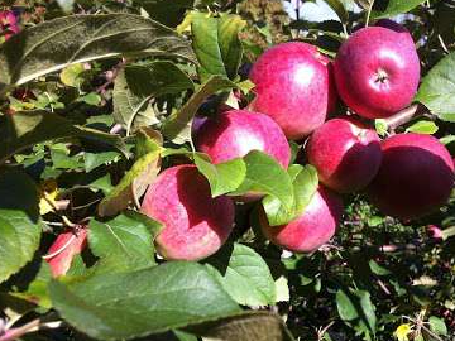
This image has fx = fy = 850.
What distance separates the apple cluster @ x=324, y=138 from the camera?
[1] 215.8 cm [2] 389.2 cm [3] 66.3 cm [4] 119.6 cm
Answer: 3
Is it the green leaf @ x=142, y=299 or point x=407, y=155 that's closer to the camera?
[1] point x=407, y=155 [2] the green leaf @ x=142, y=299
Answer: 2
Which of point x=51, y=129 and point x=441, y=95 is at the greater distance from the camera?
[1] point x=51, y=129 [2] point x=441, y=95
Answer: 2
